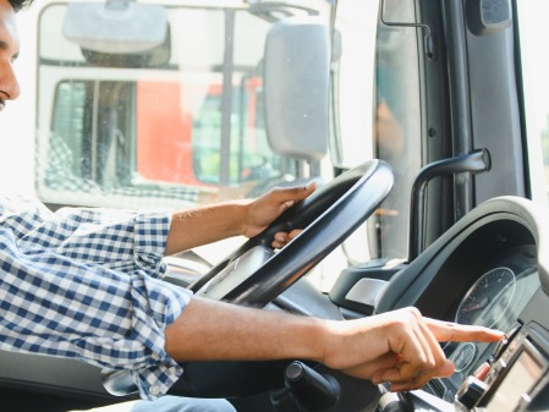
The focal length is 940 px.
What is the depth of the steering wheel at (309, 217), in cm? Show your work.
Edge pixels: (219, 300), (390, 166)
True size ≈ 31.6 cm
Size in the image = √((390 - 219)² + (300 - 166)²) = 217 px
Distance = focal length · true size / size in the image = 940 · 31.6 / 217 = 136.9 cm
